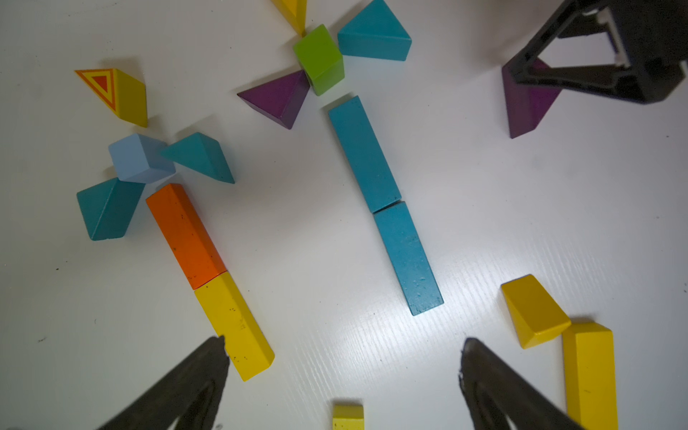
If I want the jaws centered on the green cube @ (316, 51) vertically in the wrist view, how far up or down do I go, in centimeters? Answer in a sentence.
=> Looking through the wrist camera, the vertical separation between the gripper's forward line and the green cube @ (316, 51) is 11.0 centimetres up.
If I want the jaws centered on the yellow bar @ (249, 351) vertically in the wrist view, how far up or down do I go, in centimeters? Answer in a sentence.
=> Looking through the wrist camera, the vertical separation between the gripper's forward line and the yellow bar @ (249, 351) is 11.3 centimetres down.
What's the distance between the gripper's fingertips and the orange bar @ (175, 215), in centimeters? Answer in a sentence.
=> Measured at the fingertips, my distance to the orange bar @ (175, 215) is 19.9 centimetres.
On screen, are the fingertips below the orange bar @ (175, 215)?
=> Yes.
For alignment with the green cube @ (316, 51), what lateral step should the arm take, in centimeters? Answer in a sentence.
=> The left-right offset of the green cube @ (316, 51) with respect to the end effector is 2.1 centimetres left.
